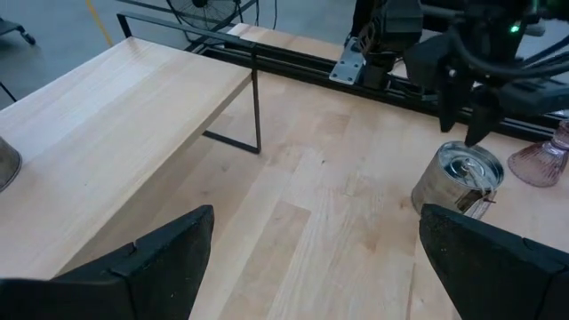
Question: The squat silvery round holder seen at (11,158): how far in front of the fingers, along the direction the hand points (mm)?
Answer: 129

Question: I'm aiming for the squat silvery round holder: left or right from here?
Answer: left

